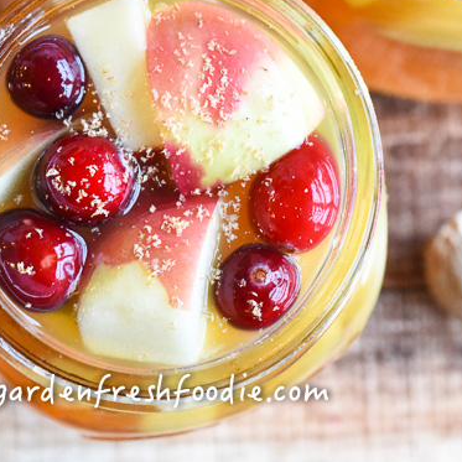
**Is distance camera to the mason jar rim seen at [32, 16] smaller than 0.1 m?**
nope

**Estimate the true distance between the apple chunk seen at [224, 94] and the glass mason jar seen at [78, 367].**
0.054 m

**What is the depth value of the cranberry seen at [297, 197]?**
0.231 m

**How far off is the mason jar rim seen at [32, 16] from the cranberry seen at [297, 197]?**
0.059 m

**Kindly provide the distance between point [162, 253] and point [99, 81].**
0.033 m

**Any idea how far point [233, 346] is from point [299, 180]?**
0.031 m

